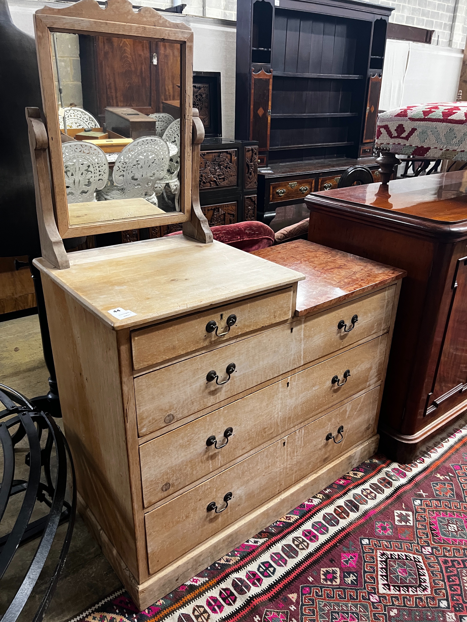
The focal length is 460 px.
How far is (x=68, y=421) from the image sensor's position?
163cm

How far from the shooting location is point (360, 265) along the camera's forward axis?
183 centimetres

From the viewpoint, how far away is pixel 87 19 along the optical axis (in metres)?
1.25

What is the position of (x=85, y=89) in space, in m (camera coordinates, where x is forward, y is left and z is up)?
(1.31, 0.42, 0.62)

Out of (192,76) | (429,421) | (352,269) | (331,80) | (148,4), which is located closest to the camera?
(192,76)

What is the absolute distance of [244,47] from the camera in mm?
3754

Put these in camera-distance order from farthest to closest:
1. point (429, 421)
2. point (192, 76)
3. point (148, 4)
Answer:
point (148, 4), point (429, 421), point (192, 76)

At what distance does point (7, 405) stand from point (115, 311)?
67 cm

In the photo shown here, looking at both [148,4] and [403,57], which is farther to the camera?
[403,57]

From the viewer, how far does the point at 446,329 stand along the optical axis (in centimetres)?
191

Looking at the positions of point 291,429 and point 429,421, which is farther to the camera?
point 429,421

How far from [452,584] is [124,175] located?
1.73 metres

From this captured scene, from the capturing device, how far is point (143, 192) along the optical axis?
1543 mm

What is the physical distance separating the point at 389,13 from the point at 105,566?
516cm

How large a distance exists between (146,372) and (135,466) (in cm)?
27

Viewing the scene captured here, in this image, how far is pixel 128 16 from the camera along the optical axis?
4.33ft

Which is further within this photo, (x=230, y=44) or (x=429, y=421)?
(x=230, y=44)

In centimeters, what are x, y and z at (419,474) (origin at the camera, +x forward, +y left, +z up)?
(202, -81, -71)

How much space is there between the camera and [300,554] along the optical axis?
1647 millimetres

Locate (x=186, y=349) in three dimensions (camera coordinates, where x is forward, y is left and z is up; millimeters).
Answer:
(1228, 124, -101)

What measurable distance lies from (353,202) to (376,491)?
1212 mm

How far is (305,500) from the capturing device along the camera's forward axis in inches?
73.4

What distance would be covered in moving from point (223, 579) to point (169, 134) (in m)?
1.48
